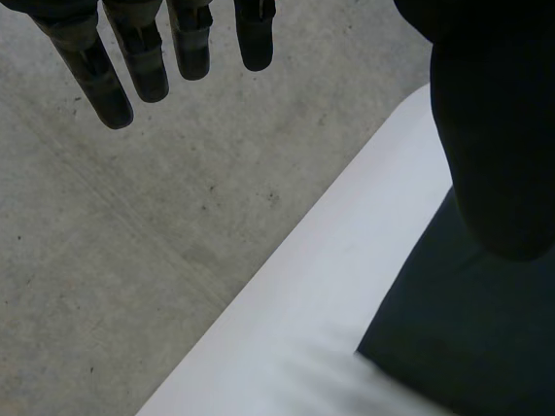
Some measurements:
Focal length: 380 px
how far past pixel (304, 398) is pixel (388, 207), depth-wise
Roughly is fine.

18 centimetres

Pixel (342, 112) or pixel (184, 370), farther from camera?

pixel (342, 112)

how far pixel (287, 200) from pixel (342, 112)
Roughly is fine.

25 centimetres

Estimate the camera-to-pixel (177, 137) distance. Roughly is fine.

68 centimetres

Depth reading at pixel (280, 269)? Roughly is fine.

62 centimetres

